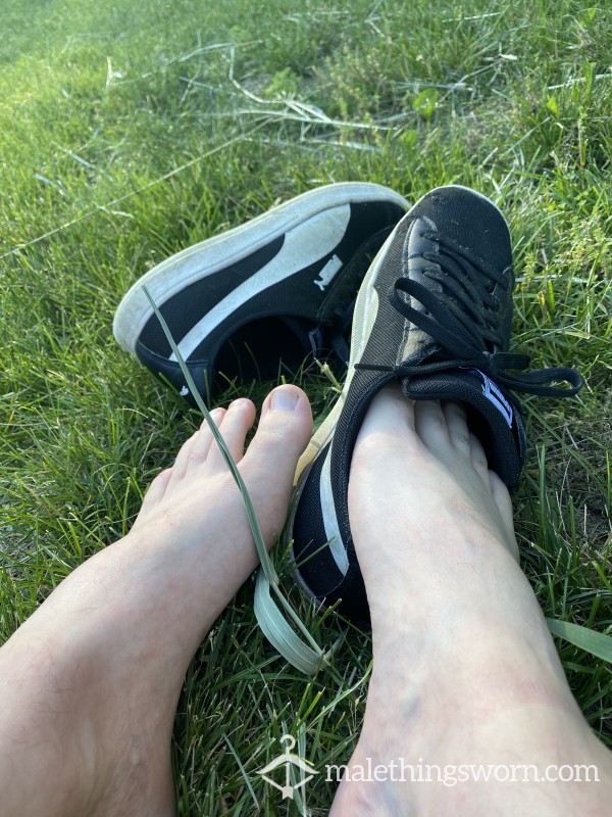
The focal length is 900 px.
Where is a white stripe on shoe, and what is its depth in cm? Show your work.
Pixel: (274, 270)
Opposite edges: (170, 355), (350, 210)
Size in the image = √((350 - 170)² + (355 - 210)²) = 231 px
Actual size ≈ 15.7 cm
Distance = focal length × actual size / size in the image = 900 × 15.7 / 231 = 61.2 cm
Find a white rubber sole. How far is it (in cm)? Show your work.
Pixel: (234, 249)
Opposite edges: (115, 313), (376, 184)
Size in the image = √((376 - 115)² + (313 - 184)²) = 291 px
Actual size ≈ 19.4 cm
Distance = focal length × actual size / size in the image = 900 × 19.4 / 291 = 60.0 cm
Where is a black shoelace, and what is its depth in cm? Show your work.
Pixel: (469, 325)
Opposite edges: (400, 278), (569, 396)
Size in the image = √((569 - 400)² + (396 - 278)²) = 206 px
Actual size ≈ 11.8 cm
Distance = focal length × actual size / size in the image = 900 × 11.8 / 206 = 51.6 cm
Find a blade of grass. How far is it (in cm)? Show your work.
Pixel: (268, 570)
Opposite edges: (143, 285), (308, 674)
Size in the image = √((308 - 143)² + (674 - 285)²) = 423 px
Actual size ≈ 20.4 cm
Distance = focal length × actual size / size in the image = 900 × 20.4 / 423 = 43.4 cm
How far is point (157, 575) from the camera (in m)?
0.458
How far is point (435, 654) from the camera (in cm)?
39.5
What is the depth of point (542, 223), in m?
0.583
